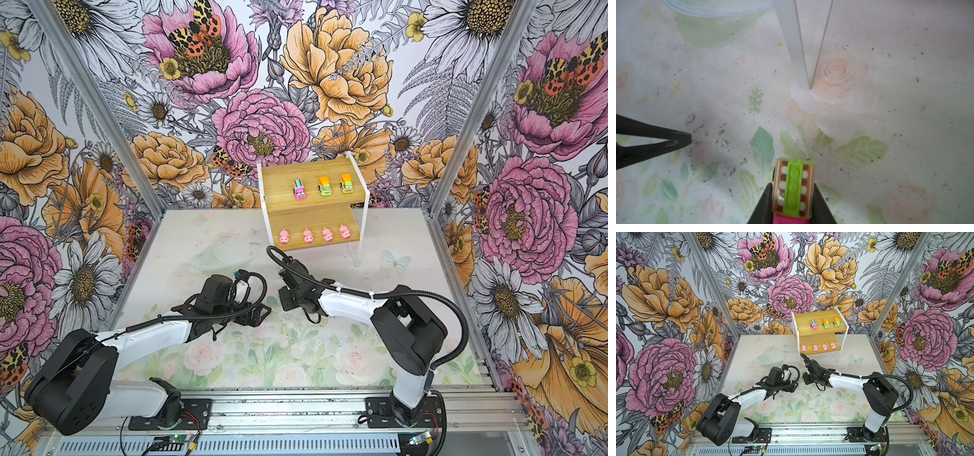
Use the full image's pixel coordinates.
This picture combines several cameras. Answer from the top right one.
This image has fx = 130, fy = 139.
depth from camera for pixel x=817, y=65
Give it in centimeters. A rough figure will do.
16cm
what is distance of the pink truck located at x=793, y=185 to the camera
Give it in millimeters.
75mm
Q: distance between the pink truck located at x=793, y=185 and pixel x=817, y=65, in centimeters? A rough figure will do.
14cm
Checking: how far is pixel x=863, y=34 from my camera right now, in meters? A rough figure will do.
0.16m
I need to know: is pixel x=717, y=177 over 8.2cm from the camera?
Yep
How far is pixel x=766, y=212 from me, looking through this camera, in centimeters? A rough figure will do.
6cm
